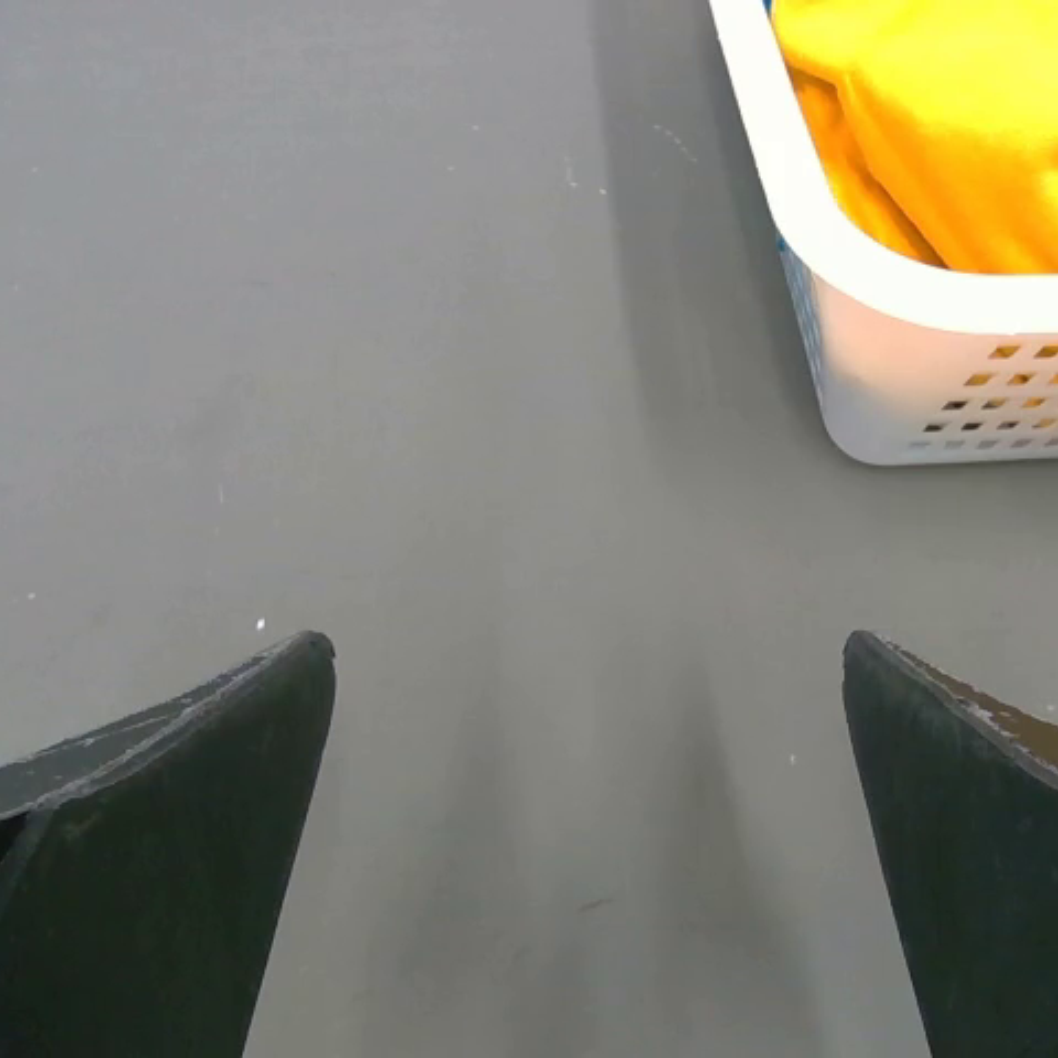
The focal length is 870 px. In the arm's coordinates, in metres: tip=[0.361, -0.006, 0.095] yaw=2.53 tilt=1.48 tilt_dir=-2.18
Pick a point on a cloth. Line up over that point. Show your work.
Cloth: at (992, 133)
Going straight down, the gripper lands at: (589, 803)
Gap right in the image ≈ 0.088 m
Gap up in the image ≈ 0.110 m
Image right, in the arm's axes = (cos(yaw), sin(yaw)) = (cos(2.53), sin(2.53)) = (-0.819, 0.574)
Image up, in the arm's axes = (-sin(yaw), cos(yaw)) = (-0.574, -0.819)
Move = gap right * image right + gap up * image up = 0.088 * (-0.819, 0.574) + 0.110 * (-0.574, -0.819) = (-0.135, -0.040) m
Goal = tip + move = (0.361, -0.006) + (-0.135, -0.040) = (0.226, -0.046) m
Distance to move = sqrt((-0.135)^2 + (-0.040)^2) = 0.141 m
Lined up before the move (within 0.02 m)? 0.141 >= 0.02, so no
